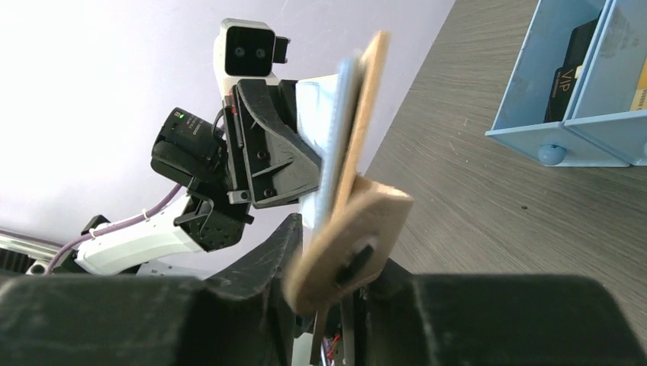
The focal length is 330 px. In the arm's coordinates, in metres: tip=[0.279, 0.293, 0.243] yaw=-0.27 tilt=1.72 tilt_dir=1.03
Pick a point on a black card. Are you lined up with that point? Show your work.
Black card: at (568, 72)
Going straight down, the gripper lands at: (635, 358)
Error right in the picture ~ 0.126 m (measured parallel to the ground, though from here the point appears left of the landing spot)
Error up in the picture ~ 0.189 m
Picture right, in the arm's axes = (cos(yaw), sin(yaw)) = (cos(-0.27), sin(-0.27)) = (0.964, -0.267)
Picture up, in the arm's axes = (-sin(yaw), cos(yaw)) = (0.267, 0.964)
Move = error right * picture right + error up * picture up = 0.126 * (0.964, -0.267) + 0.189 * (0.267, 0.964) = (0.172, 0.149) m
Goal = tip + move = (0.279, 0.293) + (0.172, 0.149) = (0.451, 0.442) m
Length of the move = sqrt(0.172**2 + 0.149**2) = 0.228 m
Lined up (within 0.02 m)? 0.228 >= 0.02, so no
